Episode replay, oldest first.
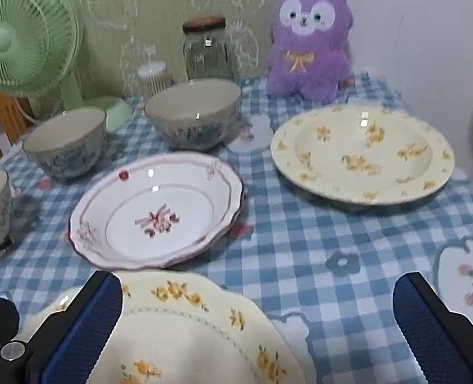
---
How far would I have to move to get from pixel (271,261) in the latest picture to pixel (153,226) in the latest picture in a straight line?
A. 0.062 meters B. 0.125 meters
B
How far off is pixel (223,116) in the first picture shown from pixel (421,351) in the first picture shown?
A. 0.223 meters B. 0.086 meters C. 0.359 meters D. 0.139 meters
C
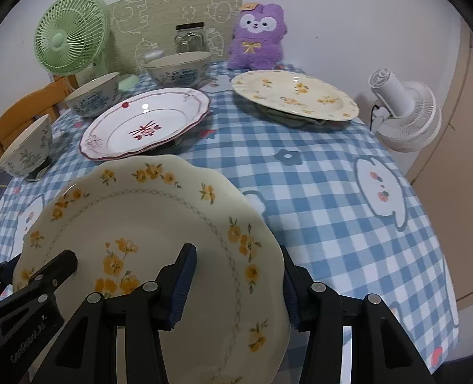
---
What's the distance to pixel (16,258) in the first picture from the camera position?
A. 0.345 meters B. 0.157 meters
A
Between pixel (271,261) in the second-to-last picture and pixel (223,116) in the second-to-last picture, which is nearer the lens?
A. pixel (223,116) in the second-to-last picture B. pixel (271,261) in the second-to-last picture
B
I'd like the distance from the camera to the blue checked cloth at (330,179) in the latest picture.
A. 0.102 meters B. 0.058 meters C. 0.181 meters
C
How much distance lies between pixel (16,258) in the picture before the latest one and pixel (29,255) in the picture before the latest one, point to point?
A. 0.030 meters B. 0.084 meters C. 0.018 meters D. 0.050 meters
C
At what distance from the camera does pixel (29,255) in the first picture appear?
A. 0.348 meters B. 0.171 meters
A
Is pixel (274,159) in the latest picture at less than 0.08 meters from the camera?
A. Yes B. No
B
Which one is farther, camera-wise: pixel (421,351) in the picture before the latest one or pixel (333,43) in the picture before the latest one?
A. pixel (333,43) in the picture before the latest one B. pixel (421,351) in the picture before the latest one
A
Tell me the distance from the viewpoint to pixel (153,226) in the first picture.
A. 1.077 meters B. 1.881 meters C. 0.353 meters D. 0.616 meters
C
